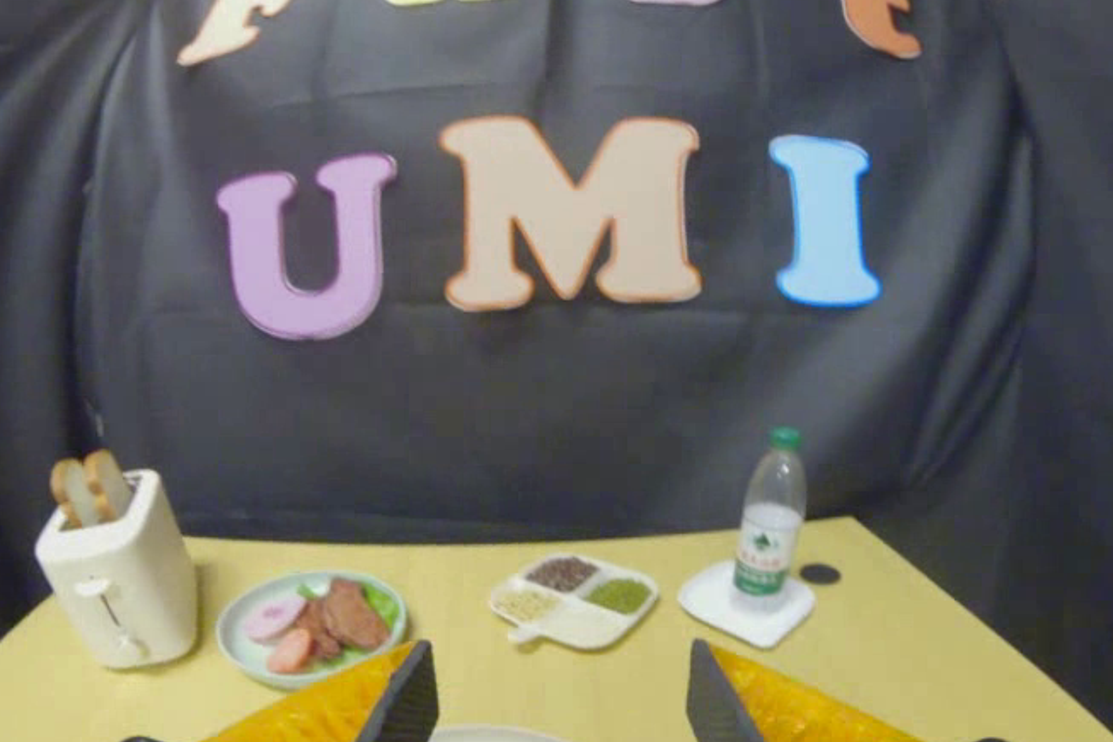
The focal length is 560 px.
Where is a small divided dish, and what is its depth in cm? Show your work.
Position in the image: (576, 599)
Opposite edges: (491, 592), (649, 608)
Apparent span = √((649 − 491)² + (608 − 592)²) = 159 px
True span ≈ 17.7 cm
Depth = focal length × true span ÷ apparent span = 560 × 17.7 ÷ 159 = 62.3 cm
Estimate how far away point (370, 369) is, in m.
0.788
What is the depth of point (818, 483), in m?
0.875
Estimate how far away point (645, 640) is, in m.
0.546
